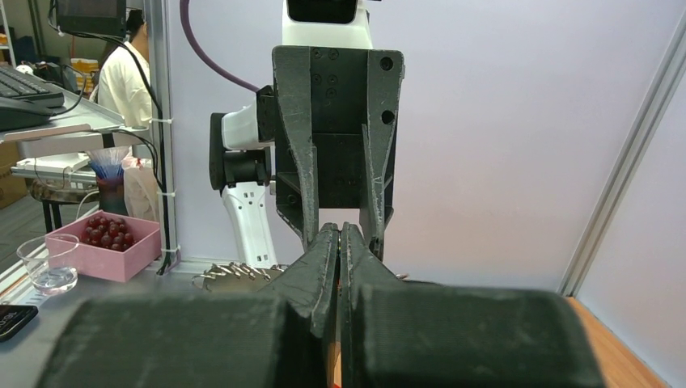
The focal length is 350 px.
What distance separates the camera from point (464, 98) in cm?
73.2

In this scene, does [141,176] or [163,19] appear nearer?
[163,19]

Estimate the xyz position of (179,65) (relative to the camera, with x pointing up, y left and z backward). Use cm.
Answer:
(24.3, 30.7, -66.0)

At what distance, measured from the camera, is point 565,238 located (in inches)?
34.57

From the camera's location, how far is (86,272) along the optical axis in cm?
70.3

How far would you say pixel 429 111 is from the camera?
737mm

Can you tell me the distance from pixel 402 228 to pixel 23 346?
0.733 meters

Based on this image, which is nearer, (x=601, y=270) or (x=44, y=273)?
(x=44, y=273)

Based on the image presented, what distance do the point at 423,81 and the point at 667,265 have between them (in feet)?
2.045

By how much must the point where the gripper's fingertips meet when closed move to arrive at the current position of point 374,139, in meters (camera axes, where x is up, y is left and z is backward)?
(0.046, -0.025, -0.039)

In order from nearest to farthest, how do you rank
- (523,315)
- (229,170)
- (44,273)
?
(523,315), (229,170), (44,273)

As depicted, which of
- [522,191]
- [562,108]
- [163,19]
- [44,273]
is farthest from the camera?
[522,191]

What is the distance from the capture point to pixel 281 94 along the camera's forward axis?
0.630 ft

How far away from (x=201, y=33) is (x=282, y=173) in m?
0.568

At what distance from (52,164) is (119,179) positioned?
0.537 meters

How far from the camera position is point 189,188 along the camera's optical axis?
75.1cm

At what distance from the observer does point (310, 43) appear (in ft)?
0.697

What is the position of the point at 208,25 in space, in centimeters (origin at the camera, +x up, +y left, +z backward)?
(31.3, 24.6, -64.7)

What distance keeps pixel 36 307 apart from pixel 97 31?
483 mm

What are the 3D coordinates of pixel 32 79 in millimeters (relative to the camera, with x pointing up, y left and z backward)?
(166, 452, -506)

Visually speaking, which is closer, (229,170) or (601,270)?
(229,170)

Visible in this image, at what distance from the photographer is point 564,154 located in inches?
31.26

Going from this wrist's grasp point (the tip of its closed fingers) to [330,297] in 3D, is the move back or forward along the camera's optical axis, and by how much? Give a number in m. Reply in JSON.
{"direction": "back", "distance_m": 0.070}

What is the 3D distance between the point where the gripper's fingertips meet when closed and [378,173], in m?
0.048

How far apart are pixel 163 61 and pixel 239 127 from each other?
0.287m

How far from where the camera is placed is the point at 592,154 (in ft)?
2.620

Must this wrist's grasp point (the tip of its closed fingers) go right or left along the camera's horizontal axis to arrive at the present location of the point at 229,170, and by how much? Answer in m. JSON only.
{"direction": "left", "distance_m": 0.166}
